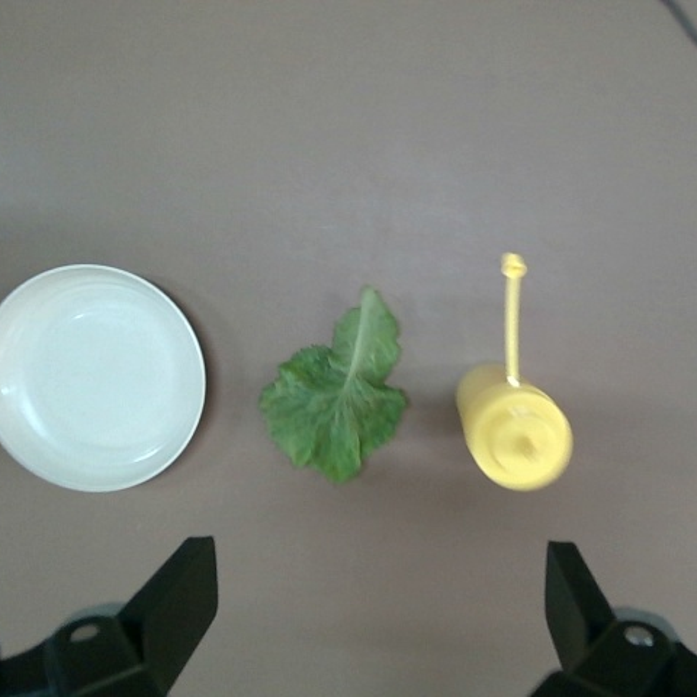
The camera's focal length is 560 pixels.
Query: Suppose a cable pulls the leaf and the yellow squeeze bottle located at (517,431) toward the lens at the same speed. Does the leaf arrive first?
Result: No
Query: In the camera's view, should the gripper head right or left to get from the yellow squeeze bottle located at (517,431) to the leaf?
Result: Left
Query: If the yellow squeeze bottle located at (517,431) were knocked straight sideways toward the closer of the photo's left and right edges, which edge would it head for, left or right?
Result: Right
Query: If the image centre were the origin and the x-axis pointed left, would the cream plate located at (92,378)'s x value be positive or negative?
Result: Positive
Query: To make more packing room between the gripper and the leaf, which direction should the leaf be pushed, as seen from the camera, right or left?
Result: Left
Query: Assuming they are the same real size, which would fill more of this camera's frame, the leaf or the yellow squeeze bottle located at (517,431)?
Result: The yellow squeeze bottle
